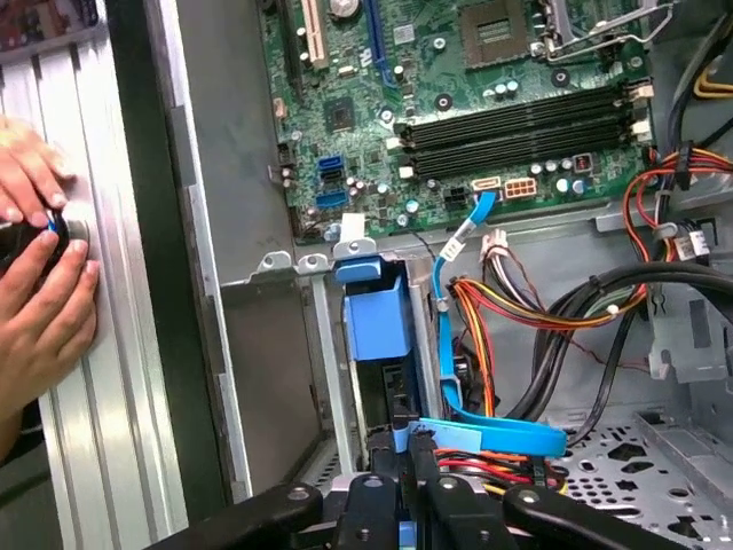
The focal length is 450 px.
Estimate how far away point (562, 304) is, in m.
0.265
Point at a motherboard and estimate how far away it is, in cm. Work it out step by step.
Position in the image: (416, 108)
Endpoints: (276, 122), (652, 88)
Span in pixels = sqrt((652 - 276)**2 + (122 - 88)**2) = 378 px
True span ~ 24.3 cm
Distance from the camera = focal length * true span / span in pixels = 450 * 24.3 / 378 = 28.9 cm
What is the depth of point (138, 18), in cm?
17.6
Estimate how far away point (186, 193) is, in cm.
18.1
